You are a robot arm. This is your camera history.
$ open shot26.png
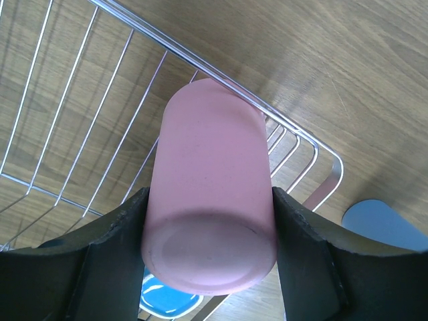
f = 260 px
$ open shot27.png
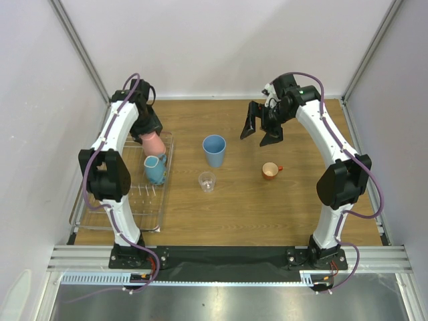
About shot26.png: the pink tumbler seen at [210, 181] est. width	0.058 meters
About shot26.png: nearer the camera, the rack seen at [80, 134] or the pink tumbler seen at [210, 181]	the pink tumbler
